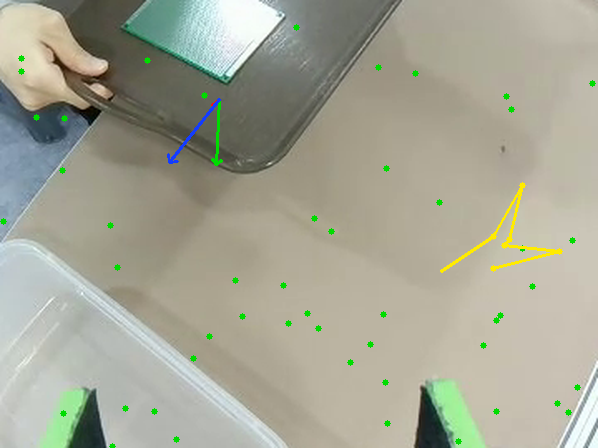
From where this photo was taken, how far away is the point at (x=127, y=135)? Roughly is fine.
0.64 m
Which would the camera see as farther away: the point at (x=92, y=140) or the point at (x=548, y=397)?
the point at (x=92, y=140)
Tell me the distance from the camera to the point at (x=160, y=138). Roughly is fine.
0.63 m
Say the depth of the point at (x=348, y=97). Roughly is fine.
0.64 m
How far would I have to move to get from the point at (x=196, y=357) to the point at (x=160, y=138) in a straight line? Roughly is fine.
0.24 m
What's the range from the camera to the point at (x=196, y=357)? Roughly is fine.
0.55 m
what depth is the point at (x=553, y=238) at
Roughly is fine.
0.58 m
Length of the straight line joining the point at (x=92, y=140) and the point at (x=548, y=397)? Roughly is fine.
0.55 m
